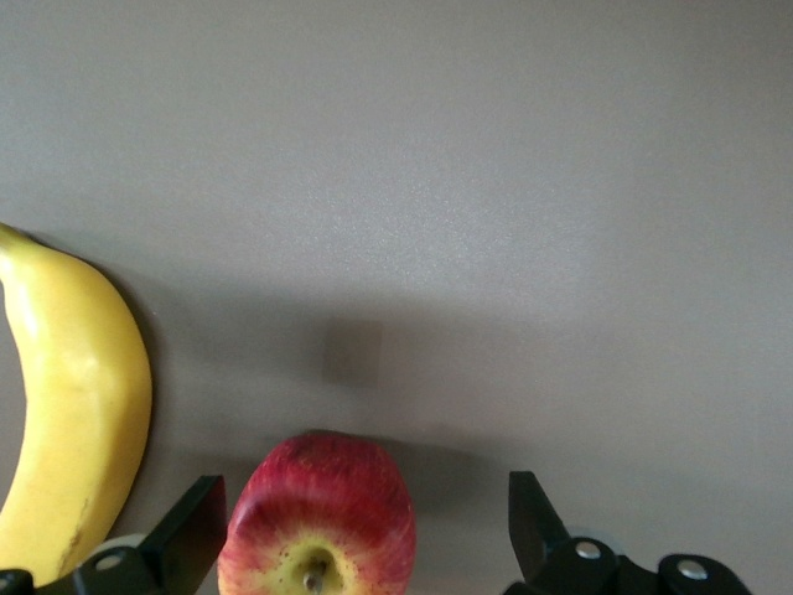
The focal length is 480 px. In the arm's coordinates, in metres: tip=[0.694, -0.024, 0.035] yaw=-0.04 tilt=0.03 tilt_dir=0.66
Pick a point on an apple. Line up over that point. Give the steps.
Apple: pixel (320, 513)
Going straight down, the gripper lands at: (371, 469)
Error right in the picture ≈ -0.017 m
Error up in the picture ≈ -0.009 m
Picture right, in the arm's axes = (cos(yaw), sin(yaw)) = (cos(-0.04), sin(-0.04)) = (0.999, -0.040)
Picture up, in the arm's axes = (-sin(yaw), cos(yaw)) = (0.040, 0.999)
Move = error right × picture right + error up × picture up = -0.017 × (0.999, -0.040) + (-0.009) × (0.040, 0.999) = (-0.017, -0.008) m
Target = tip + move = (0.694, -0.024) + (-0.017, -0.008) = (0.677, -0.032) m
Length of the move = √((-0.017)² + (-0.008)²) = 0.019 m
Already lined up (within 0.02 m)? 0.019 < 0.02, so yes
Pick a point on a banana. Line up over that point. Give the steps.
Banana: pixel (68, 420)
Going straight down, the gripper lands at: (371, 469)
Error right in the picture ≈ -0.110 m
Error up in the picture ≈ 0.021 m
Picture right, in the arm's axes = (cos(yaw), sin(yaw)) = (cos(-0.04), sin(-0.04)) = (0.999, -0.040)
Picture up, in the arm's axes = (-sin(yaw), cos(yaw)) = (0.040, 0.999)
Move = error right × picture right + error up × picture up = -0.110 × (0.999, -0.040) + 0.021 × (0.040, 0.999) = (-0.109, 0.025) m
Target = tip + move = (0.694, -0.024) + (-0.109, 0.025) = (0.585, 0.001) m
Length of the move = √((-0.109)² + 0.025²) = 0.112 m
Already lined up (within 0.02 m)? 0.112 ≥ 0.02, so no
